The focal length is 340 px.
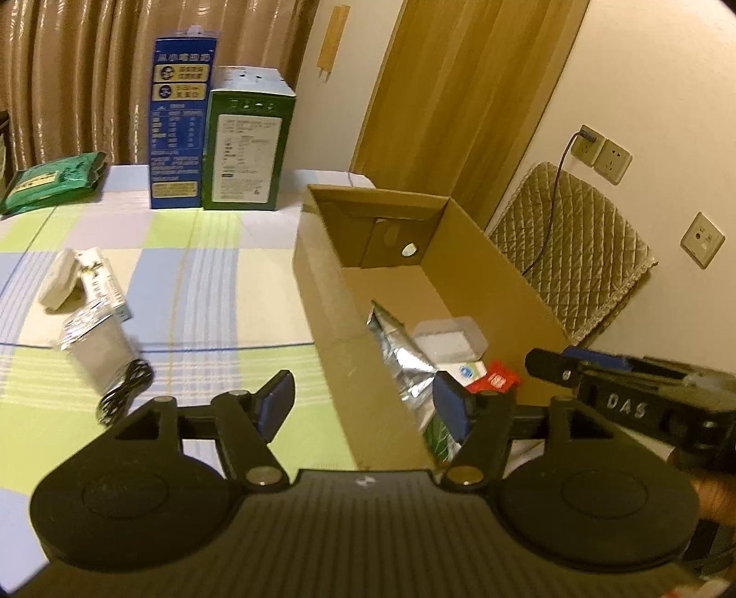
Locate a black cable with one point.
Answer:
(123, 390)

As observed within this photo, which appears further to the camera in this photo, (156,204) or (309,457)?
(156,204)

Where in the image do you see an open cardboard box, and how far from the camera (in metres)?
(478, 256), 0.415 metres

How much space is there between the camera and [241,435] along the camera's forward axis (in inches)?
2.91

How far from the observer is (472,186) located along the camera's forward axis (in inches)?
34.40

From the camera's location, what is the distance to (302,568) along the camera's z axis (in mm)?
38

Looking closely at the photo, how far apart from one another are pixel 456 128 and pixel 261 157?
0.49 m

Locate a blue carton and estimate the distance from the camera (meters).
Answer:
(179, 125), 0.387 meters

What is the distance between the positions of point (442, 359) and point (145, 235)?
43.3 cm

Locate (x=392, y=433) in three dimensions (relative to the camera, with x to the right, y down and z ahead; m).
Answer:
(0.018, 0.091, 0.213)

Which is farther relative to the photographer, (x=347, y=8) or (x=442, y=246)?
(x=347, y=8)

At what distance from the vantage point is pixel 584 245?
2.129 ft

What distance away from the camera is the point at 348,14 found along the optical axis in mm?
704

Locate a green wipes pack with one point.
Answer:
(50, 182)

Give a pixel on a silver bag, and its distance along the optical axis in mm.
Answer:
[99, 342], 239 mm

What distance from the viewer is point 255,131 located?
432mm

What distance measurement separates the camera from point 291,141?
1.25 meters

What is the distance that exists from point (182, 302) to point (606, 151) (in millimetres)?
888

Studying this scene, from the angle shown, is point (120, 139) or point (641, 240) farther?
point (120, 139)

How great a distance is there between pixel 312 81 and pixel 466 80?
0.58m

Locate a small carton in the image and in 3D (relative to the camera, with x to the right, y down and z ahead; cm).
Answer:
(104, 285), at (-29.4, -1.0, 30.5)

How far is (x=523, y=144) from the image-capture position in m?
0.82

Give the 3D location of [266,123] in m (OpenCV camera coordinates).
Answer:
(-0.139, -0.241, 0.428)
